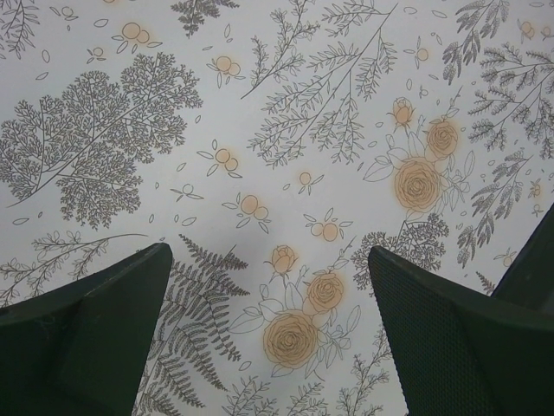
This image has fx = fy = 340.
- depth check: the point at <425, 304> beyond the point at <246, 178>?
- no
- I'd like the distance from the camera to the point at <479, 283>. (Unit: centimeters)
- 26.8cm
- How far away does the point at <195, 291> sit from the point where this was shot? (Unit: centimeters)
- 22.3cm
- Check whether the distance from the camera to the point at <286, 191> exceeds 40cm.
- no
